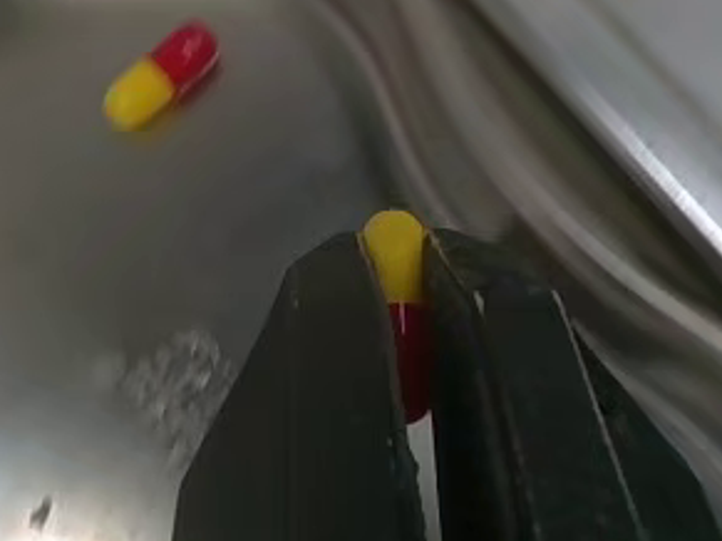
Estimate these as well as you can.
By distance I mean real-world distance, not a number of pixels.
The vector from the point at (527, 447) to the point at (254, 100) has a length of 0.100m.
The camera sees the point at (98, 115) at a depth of 0.158m.
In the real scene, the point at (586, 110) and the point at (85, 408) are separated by 0.084m, point to point.
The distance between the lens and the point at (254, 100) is 0.155m.
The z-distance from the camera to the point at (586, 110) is 0.118m.
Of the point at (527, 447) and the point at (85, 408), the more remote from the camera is the point at (85, 408).
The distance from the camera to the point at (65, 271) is 0.152m.
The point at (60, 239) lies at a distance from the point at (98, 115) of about 0.021m.
